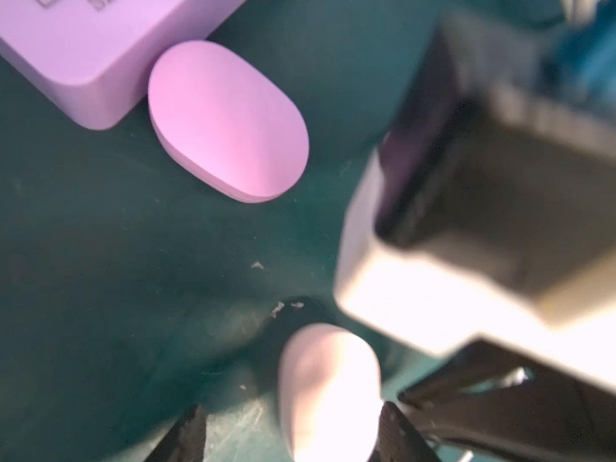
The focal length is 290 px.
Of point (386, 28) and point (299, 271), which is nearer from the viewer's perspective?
point (299, 271)

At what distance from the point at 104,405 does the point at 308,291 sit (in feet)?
0.30

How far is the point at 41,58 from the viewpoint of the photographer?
7.5 cm

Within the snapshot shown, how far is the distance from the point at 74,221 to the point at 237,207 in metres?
0.06

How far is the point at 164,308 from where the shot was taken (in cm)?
11.1

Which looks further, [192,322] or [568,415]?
[192,322]

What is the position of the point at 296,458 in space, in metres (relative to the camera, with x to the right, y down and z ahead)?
(-0.004, 0.080, 0.105)

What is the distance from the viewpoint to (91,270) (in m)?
0.10

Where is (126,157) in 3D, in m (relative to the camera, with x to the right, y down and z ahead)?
(-0.070, -0.026, 0.107)

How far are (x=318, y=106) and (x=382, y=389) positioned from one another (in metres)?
0.14

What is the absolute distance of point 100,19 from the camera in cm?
8.1

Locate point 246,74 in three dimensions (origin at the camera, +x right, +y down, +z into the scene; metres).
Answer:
(-0.022, -0.052, 0.105)

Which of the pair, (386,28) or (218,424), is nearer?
(218,424)

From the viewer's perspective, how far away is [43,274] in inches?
3.76

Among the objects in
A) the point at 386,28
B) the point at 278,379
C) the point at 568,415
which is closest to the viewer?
the point at 568,415

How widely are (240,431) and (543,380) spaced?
4.51 inches

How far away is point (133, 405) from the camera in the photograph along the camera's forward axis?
105 mm

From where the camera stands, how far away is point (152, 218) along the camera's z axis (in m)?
0.11

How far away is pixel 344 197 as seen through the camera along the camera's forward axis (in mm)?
147

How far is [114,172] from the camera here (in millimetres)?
106

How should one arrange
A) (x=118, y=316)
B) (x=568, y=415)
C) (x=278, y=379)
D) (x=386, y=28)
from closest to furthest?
(x=568, y=415)
(x=118, y=316)
(x=278, y=379)
(x=386, y=28)

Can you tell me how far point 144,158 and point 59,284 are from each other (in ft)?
0.17

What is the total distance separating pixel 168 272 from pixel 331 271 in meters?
0.07
